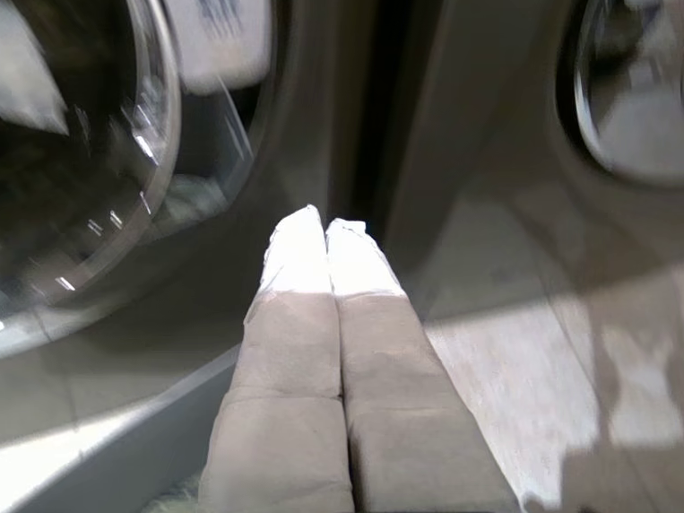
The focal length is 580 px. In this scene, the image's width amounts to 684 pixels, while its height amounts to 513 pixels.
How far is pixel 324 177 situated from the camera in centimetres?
47.6

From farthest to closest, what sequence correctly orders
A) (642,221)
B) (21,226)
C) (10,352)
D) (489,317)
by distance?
(489,317)
(642,221)
(10,352)
(21,226)

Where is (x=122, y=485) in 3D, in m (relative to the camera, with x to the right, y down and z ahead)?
(-0.210, 0.220, 0.535)

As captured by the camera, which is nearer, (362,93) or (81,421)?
(362,93)

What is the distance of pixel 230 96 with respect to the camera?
1.088 ft

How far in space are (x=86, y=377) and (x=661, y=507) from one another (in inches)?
27.29

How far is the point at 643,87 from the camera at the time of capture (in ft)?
1.405

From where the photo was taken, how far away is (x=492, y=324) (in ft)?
2.731

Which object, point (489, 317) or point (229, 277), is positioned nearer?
point (229, 277)

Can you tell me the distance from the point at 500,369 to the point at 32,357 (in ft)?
1.900

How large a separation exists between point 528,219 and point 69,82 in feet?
1.451

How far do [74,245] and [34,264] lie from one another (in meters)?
0.036

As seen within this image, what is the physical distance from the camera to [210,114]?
13.15 inches

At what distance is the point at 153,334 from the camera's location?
58.2 centimetres

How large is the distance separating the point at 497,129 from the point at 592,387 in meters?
0.491

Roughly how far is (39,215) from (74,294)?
7.6 centimetres

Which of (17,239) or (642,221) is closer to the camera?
(17,239)

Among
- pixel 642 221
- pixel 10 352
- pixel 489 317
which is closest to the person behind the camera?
pixel 10 352

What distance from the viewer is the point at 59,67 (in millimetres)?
281

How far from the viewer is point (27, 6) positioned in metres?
0.249

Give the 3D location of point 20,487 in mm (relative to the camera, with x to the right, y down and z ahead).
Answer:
(-403, 290, 682)

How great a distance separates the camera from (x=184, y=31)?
27.9 cm

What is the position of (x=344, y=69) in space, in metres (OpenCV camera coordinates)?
(0.001, -0.121, 0.383)
